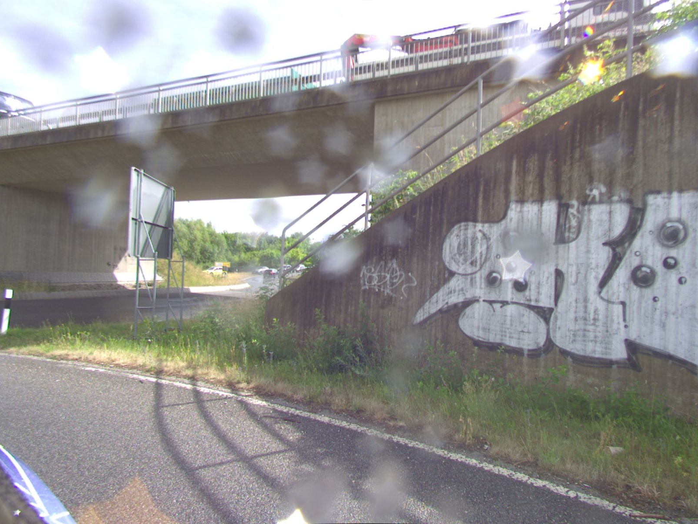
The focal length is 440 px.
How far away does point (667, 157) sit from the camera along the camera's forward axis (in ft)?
14.5

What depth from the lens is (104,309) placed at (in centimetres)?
1614

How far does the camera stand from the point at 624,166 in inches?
185

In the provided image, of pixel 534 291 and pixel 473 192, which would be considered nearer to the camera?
pixel 534 291

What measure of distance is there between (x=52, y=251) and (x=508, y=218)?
26.7m

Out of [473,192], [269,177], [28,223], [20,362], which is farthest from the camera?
[28,223]

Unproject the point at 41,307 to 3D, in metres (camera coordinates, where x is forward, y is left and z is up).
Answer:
(16.33, 11.10, -1.59)

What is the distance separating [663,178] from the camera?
4.45 m

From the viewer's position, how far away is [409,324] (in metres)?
6.40

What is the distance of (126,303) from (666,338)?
18.8 metres

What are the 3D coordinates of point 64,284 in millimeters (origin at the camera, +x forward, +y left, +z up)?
(24616, 15508, -1210)

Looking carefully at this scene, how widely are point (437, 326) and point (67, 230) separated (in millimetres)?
26143

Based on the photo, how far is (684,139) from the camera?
437 centimetres

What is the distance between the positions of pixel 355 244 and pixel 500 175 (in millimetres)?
2539

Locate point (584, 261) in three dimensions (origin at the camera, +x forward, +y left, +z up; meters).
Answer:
(4.95, -2.75, 0.01)

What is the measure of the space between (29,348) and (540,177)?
30.3 ft

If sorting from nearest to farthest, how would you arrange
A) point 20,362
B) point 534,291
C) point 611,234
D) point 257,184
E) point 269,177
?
point 611,234, point 534,291, point 20,362, point 269,177, point 257,184

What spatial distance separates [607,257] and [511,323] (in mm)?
1360

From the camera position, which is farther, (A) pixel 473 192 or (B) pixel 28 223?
(B) pixel 28 223

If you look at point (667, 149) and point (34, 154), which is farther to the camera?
point (34, 154)

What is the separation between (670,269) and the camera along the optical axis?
438 cm

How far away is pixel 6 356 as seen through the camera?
769 cm

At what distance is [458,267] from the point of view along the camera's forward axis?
603 centimetres
